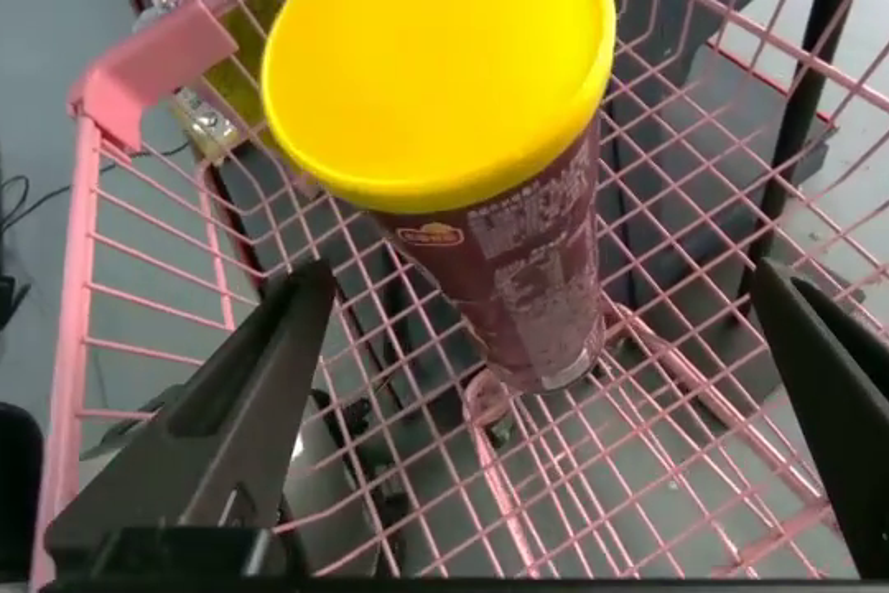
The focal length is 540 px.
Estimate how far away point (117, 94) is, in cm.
27.3
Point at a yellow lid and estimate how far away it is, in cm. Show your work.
Location: (432, 96)
Endpoints: (265, 107), (596, 107)
Size in pixels = 596 − 265 = 331 px
Real size ≈ 6.9 cm
Distance = focal length × real size ÷ size in pixels = 540 × 6.9 ÷ 331 = 11.3 cm
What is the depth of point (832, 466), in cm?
9.5
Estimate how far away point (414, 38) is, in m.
0.114
